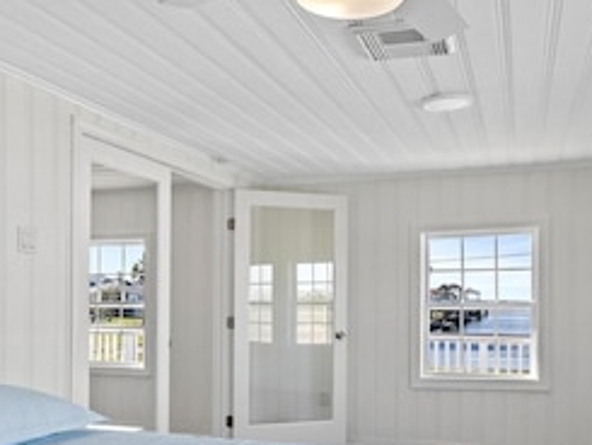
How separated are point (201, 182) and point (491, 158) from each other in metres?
2.19

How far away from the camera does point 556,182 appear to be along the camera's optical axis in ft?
16.8

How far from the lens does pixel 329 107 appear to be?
3.59 meters

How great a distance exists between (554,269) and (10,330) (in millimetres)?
3949

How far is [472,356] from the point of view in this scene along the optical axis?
17.1ft

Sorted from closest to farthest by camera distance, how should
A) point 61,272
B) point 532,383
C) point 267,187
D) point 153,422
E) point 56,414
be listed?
point 56,414 → point 61,272 → point 153,422 → point 532,383 → point 267,187

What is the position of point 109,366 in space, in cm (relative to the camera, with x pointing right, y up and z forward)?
(-127, -101, 434)

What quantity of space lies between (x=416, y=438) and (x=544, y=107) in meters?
2.96

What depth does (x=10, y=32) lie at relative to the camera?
2.65 metres

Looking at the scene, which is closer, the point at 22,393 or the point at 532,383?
the point at 22,393

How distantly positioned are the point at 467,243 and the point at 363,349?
49.7 inches

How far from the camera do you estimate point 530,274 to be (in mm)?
5114

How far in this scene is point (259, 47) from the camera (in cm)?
274

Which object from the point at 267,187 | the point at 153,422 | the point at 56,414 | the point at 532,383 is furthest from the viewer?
the point at 267,187

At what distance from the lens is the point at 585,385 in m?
4.83

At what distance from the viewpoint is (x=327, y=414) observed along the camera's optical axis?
516 cm

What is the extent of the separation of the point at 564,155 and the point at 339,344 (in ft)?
7.38

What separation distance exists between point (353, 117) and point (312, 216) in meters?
1.73

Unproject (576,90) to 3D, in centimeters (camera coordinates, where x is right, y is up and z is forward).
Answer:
(142, 64, 328)

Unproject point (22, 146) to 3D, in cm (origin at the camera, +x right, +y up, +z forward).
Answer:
(-128, 34, 313)

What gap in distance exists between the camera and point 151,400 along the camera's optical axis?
13.6 ft

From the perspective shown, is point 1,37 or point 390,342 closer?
point 1,37

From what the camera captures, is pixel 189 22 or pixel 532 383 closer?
pixel 189 22
